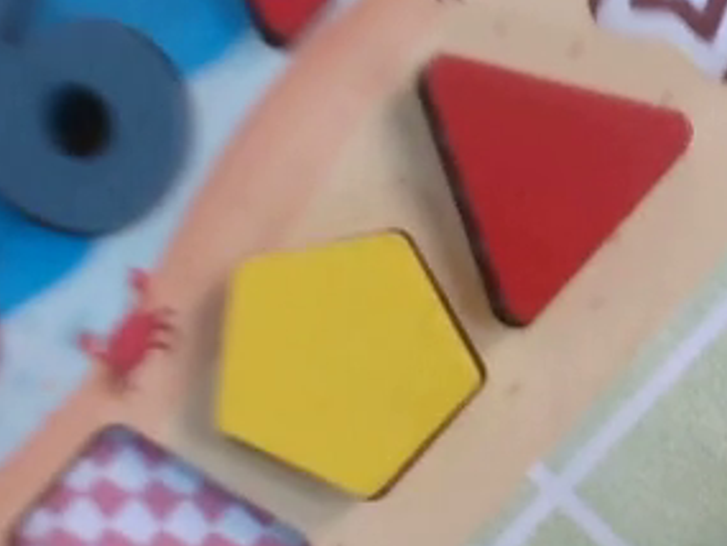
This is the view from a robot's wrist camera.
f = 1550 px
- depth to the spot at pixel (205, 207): 22.0 cm
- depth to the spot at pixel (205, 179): 22.0 cm
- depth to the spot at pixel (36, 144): 21.9 cm
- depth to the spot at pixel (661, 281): 21.8 cm
